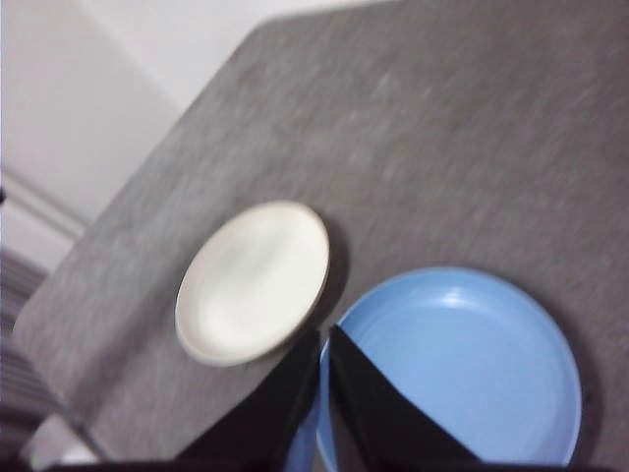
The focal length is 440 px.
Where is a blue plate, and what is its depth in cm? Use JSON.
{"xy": [462, 341], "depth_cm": 36.0}
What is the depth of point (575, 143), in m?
0.42
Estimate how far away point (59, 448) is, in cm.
51.7
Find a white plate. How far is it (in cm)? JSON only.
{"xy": [252, 284], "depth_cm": 51.2}
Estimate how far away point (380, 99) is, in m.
0.60
